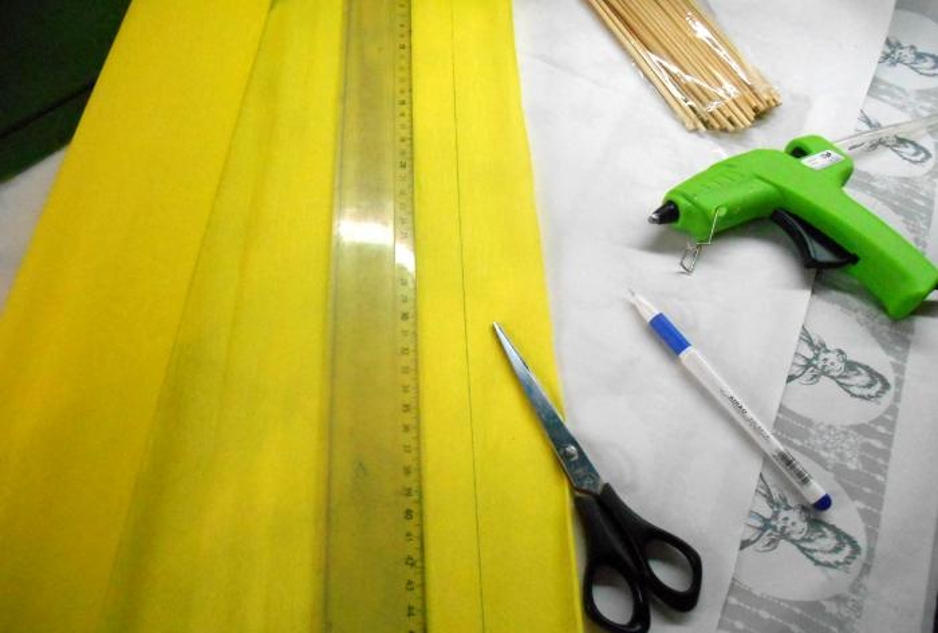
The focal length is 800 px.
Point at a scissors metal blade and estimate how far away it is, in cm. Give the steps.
Location: (552, 424)
Endpoints: (493, 323), (594, 494)
Size in pixels = sqrt((594 - 493)^2 + (494 - 323)^2) = 199 px
Physical size: about 9.0 cm
Depth = focal length * physical size / size in pixels = 800 * 9.0 / 199 = 36.2 cm
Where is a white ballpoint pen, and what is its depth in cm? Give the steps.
Location: (733, 403)
Endpoints: (631, 293), (827, 507)
Size in pixels = sqrt((827 - 631)^2 + (507 - 293)^2) = 290 px
Physical size: about 13.8 cm
Depth = focal length * physical size / size in pixels = 800 * 13.8 / 290 = 38.1 cm
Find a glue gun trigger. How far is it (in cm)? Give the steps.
Location: (812, 243)
Endpoints: (772, 213), (851, 264)
Size in pixels = sqrt((851 - 772)^2 + (264 - 213)^2) = 94 px
Physical size: about 5.0 cm
Depth = focal length * physical size / size in pixels = 800 * 5.0 / 94 = 42.6 cm
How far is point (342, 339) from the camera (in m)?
0.389
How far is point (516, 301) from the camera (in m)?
0.408
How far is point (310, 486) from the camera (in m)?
0.352
